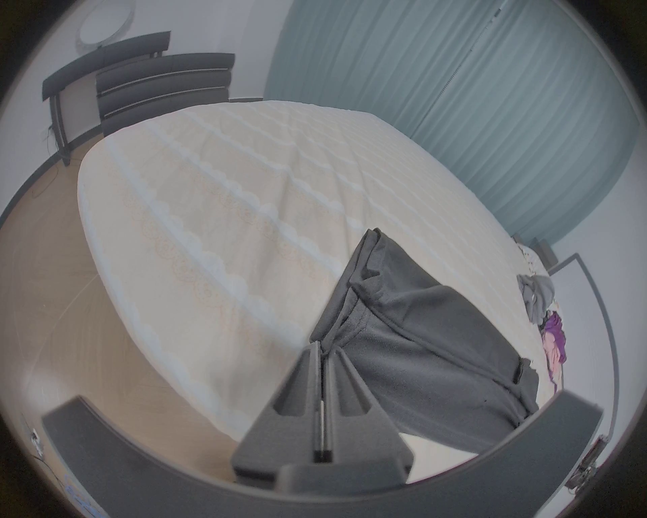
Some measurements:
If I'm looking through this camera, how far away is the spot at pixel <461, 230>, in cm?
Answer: That's 38.1 cm.
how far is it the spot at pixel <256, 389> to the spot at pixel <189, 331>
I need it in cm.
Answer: 6.1 cm or so.
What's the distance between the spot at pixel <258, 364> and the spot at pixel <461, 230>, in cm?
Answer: approx 51.4 cm
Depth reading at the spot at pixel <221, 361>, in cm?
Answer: It's about 9.8 cm away.
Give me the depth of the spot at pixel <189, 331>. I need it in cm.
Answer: 9.9 cm, roughly.
